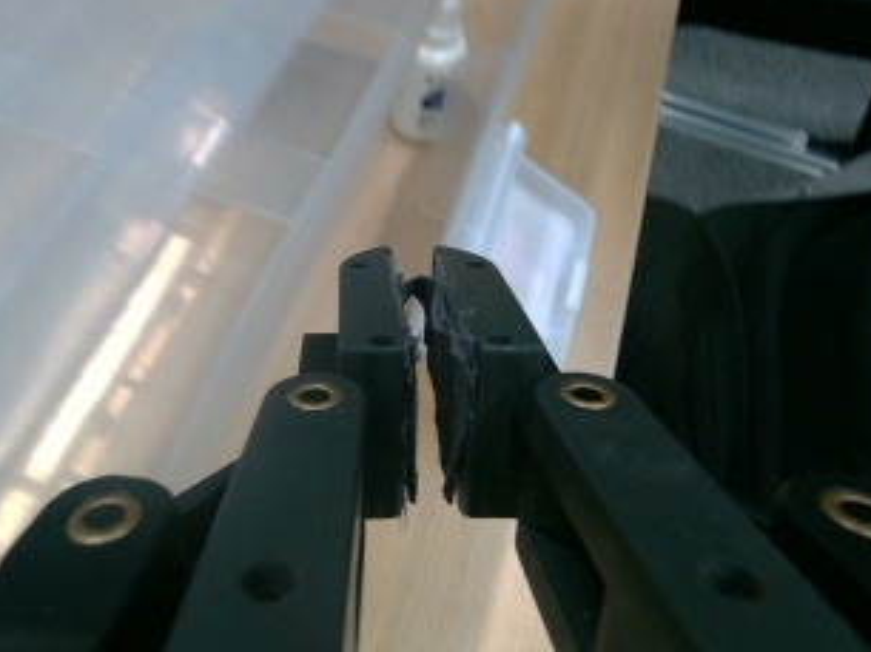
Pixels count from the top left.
For the bottle seen at [422, 103], the width is 2.2 centimetres.
Looking through the camera, the bottle seen at [422, 103] is about 30.0 centimetres away.
The longest side of the bottle seen at [422, 103] is approximately 6.3 centimetres.
